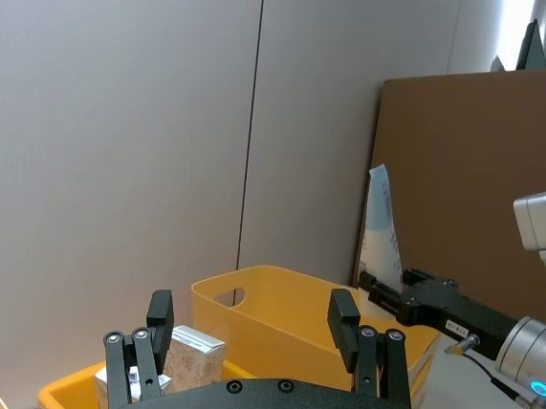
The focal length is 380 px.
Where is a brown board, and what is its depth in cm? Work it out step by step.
Pixel: (460, 143)
Endpoints: (458, 75), (458, 281)
Size in pixels = 281 − 75 = 206 px
Physical size ≈ 43.3 cm
Distance from the camera = focal length × physical size / size in pixels = 380 × 43.3 / 206 = 79.9 cm
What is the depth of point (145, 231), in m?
0.484
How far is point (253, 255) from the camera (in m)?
0.667
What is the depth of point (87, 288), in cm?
43.9
